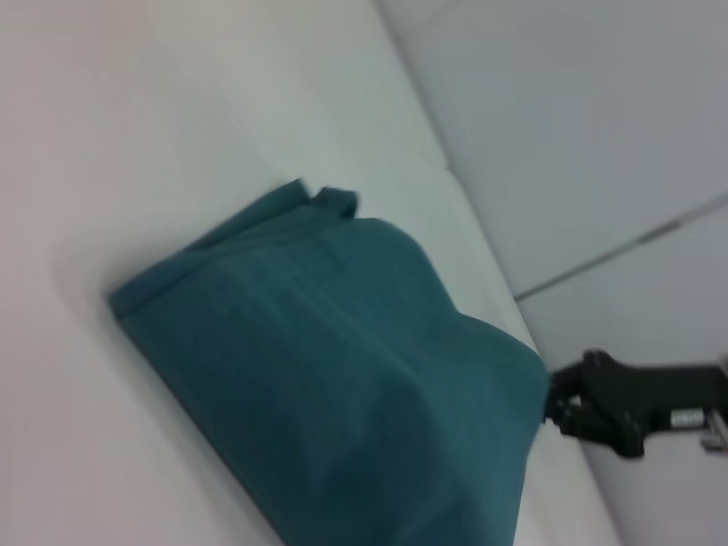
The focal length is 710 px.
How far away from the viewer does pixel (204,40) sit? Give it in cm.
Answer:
49.0
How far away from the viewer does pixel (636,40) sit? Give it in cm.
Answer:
81.1
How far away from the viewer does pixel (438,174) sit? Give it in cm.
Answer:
86.2
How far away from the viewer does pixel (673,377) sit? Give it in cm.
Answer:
55.0
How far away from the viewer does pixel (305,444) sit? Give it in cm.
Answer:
27.7
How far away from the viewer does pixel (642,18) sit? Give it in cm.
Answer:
81.0
